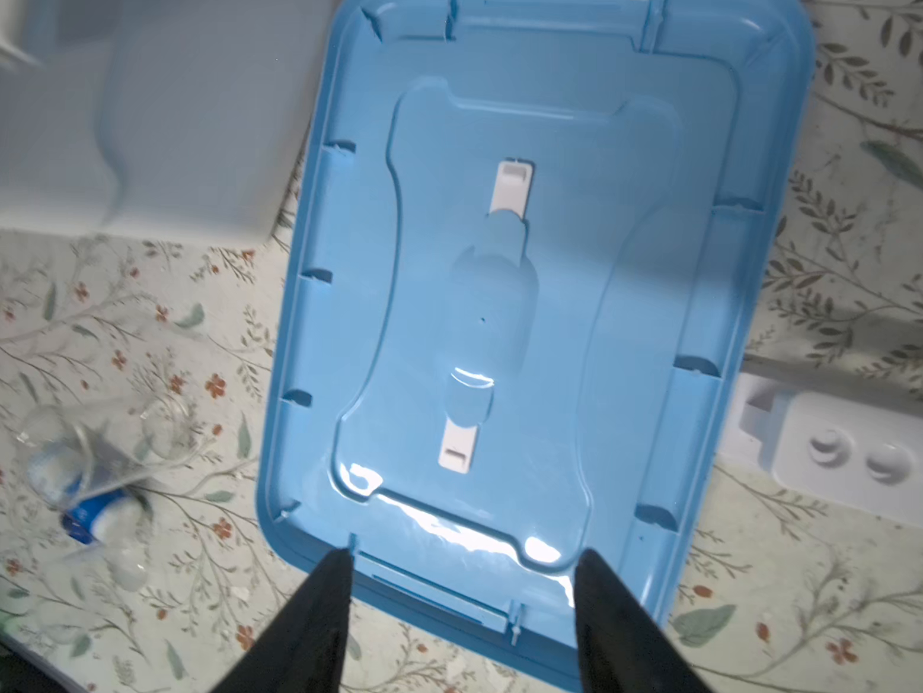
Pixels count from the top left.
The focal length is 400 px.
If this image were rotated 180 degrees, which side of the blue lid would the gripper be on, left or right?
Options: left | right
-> right
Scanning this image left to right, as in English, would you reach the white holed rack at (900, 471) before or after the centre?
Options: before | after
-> after
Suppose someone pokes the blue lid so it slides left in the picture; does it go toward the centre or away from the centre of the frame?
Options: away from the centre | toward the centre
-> toward the centre
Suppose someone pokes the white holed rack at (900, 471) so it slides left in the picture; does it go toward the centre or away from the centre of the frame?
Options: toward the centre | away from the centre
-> toward the centre
